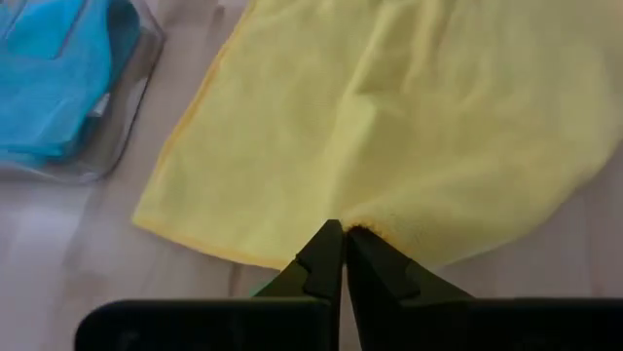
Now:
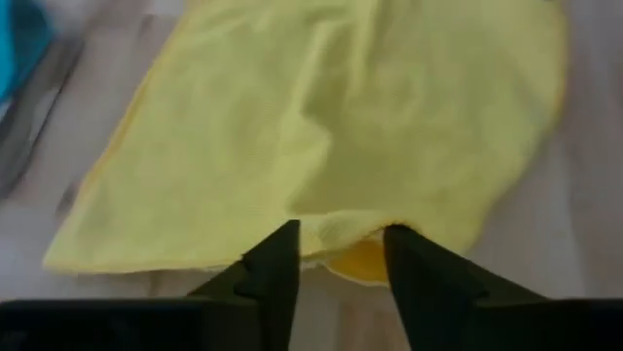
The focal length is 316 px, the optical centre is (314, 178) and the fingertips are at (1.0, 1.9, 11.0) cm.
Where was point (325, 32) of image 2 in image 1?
[388, 12]
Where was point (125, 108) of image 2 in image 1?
[198, 86]
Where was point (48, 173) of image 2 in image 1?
[141, 155]
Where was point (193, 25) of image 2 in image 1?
[260, 8]
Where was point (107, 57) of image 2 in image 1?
[185, 48]
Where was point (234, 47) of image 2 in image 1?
[297, 28]
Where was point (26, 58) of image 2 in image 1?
[120, 53]
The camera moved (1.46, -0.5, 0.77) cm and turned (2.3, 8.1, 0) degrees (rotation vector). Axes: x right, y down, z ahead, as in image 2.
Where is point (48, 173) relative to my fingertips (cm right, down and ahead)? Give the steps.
Same point in image 1: (141, 155)
Lens distortion: small, but the parallax is too slight for a reliable depth
Depth: about 19.6 cm
Right of the camera: about -16.7 cm
Down from the camera: about -0.3 cm
Offset = (right, down, depth) - fingertips = (-16.7, -0.3, 19.6) - (1.0, 1.9, 11.0) = (-17.7, -2.2, 8.6) cm
Between the fingers? no
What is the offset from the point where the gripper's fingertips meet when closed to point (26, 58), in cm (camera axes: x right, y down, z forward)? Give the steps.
Same point in image 1: (120, 53)
Lens distortion: small
Without the rotation = (120, 53) rotated by (-2.3, -8.1, 0) degrees = (56, 55)
Parallax in x = 56 - 26 = 30 px
Pixels from centre = 56 - 314 = -258 px
Depth = (focal length * move right - pixels from centre * move ahead) / parallax = (316 * 1.46 - (-258) * 0.77) / 30 = (461.36 - (-198.66)) / 30 = 660.02 / 30 = 22.0 cm
Right of the camera: about -20.3 cm
Down from the camera: about -8.4 cm
Offset = (right, down, depth) - fingertips = (-20.3, -8.4, 22.0) - (1.0, 1.9, 11.0) = (-21.3, -10.3, 11.0) cm
Between the fingers? no
